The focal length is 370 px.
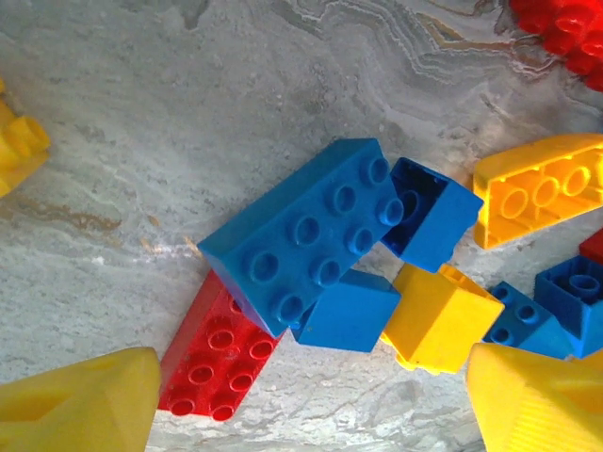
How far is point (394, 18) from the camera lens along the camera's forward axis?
0.124 meters

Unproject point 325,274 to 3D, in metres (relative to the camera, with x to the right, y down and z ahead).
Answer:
(0.006, 0.015, 0.114)

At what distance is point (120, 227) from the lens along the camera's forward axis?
0.124 meters

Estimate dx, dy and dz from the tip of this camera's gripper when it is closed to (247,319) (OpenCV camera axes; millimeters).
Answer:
(-22, -2, 38)

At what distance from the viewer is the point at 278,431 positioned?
0.190 m

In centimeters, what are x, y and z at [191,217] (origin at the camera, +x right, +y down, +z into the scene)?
(-4.0, -0.3, 13.0)

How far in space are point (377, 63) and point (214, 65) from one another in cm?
5.6

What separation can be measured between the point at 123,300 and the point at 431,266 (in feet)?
0.371

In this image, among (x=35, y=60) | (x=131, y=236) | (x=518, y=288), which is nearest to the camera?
(x=35, y=60)

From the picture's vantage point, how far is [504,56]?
0.143 meters

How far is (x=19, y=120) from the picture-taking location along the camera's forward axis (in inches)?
3.73

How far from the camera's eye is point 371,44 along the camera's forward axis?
0.125 m

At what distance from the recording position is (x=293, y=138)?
130 mm

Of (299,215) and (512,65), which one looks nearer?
(299,215)

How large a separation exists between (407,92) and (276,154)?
54 millimetres

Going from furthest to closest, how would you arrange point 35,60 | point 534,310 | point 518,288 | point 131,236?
1. point 518,288
2. point 534,310
3. point 131,236
4. point 35,60

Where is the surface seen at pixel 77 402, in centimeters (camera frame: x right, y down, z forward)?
(-4.0, 3.1, 6.4)

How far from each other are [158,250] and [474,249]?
14.4cm

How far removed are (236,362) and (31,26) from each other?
12.0cm

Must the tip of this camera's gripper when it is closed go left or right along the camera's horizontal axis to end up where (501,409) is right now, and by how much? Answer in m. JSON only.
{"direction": "right", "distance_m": 0.040}

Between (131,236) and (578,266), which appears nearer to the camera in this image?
(131,236)

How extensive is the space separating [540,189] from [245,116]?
126 millimetres

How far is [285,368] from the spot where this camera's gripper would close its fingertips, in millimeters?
87

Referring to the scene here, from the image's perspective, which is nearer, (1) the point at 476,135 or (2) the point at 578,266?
(1) the point at 476,135

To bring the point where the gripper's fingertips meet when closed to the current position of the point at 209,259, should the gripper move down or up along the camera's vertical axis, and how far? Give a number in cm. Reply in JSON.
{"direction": "up", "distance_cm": 2.5}

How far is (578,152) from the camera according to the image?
14.3 centimetres

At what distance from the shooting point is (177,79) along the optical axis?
111 mm
